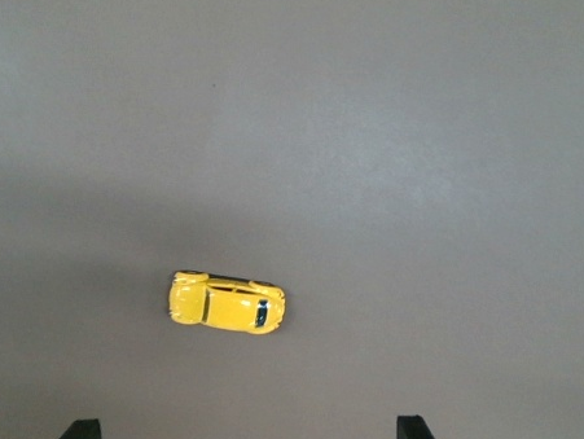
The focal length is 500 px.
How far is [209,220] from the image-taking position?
0.468 m

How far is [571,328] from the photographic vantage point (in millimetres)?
482

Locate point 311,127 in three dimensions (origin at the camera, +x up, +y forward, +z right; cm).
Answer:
(8.4, 46.4, 1.8)

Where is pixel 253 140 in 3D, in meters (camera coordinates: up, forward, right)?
(0.072, 0.464, -0.036)

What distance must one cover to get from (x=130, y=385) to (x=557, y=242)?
0.432 m

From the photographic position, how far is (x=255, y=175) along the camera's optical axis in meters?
0.466

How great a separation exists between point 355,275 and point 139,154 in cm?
23.0

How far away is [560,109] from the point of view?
466 millimetres

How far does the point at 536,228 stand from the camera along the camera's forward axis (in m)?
0.474

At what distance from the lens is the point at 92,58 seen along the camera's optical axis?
0.455 meters

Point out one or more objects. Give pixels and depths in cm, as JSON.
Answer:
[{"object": "table", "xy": [449, 122], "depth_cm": 46.6}, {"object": "yellow beetle car", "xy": [229, 302], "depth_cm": 42.9}]

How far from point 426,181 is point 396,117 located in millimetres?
66

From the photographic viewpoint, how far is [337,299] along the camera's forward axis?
1.562 ft

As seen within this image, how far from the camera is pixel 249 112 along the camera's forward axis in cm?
46.2
